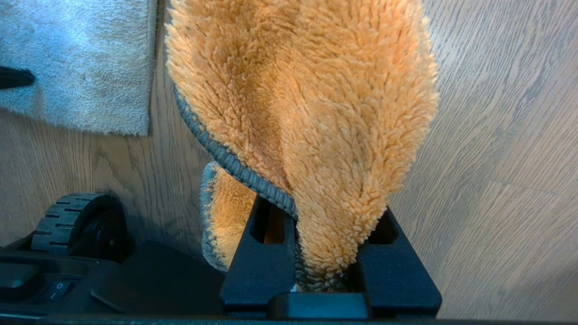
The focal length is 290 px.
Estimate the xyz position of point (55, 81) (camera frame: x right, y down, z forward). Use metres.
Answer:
(-0.315, -0.105, 0.390)

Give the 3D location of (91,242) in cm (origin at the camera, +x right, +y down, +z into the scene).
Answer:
(-29.7, 12.5, 43.4)

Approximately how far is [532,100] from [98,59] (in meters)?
0.61

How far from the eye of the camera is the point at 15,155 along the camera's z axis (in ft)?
1.56

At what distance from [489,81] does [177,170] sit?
49.2 centimetres

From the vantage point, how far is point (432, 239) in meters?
0.53

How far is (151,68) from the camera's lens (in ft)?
1.33

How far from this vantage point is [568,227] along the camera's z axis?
0.49m

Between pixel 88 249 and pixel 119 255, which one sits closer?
pixel 88 249

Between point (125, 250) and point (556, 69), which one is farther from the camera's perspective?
point (125, 250)

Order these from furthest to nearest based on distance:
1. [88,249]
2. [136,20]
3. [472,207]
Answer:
[472,207] → [88,249] → [136,20]

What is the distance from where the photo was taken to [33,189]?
0.50 metres

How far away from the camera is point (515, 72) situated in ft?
1.32

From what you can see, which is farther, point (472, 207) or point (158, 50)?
point (472, 207)

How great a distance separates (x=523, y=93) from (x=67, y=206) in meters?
0.68

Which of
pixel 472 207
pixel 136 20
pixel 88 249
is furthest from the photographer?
pixel 472 207

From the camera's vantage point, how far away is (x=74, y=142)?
0.46 m

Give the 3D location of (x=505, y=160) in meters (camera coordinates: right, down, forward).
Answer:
(0.344, 0.002, 0.454)

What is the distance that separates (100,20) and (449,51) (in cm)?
45.7

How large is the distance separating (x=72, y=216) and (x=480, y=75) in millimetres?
609

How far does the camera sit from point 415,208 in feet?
1.64

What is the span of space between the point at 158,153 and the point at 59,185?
7.76 inches

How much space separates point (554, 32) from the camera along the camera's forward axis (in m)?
0.38
